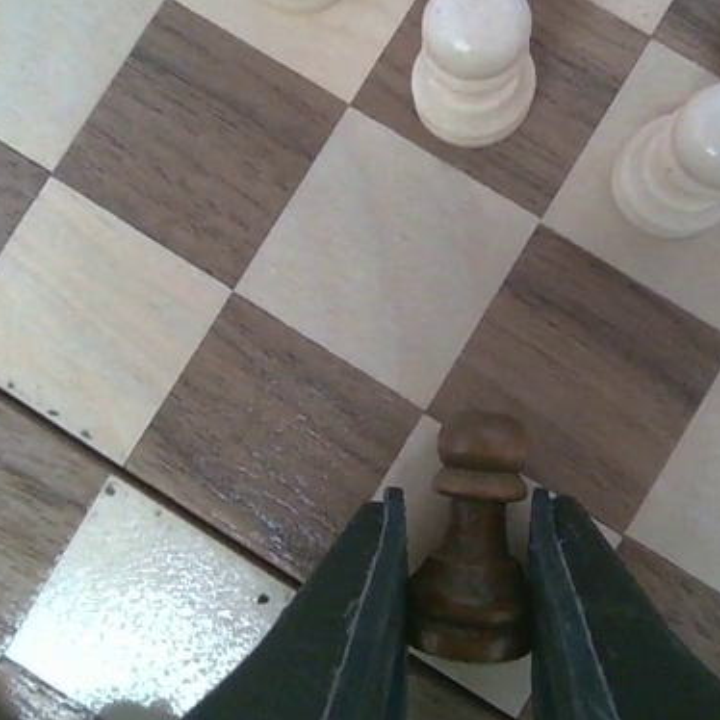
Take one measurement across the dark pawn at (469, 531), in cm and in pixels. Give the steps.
True size ≈ 2.8 cm
Opposite edges: (469, 414), (469, 661)
Size in pixels = 661 - 414 = 247 px
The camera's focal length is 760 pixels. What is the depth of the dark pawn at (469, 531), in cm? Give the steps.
Depth = focal length · true size / size in pixels = 760 · 2.8 / 247 = 8.6 cm
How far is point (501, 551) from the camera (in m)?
0.092
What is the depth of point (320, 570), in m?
0.071
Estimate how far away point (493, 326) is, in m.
0.101
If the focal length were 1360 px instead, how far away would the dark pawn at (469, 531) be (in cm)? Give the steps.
Depth = focal length · true size / size in pixels = 1360 · 2.8 / 247 = 15.4 cm
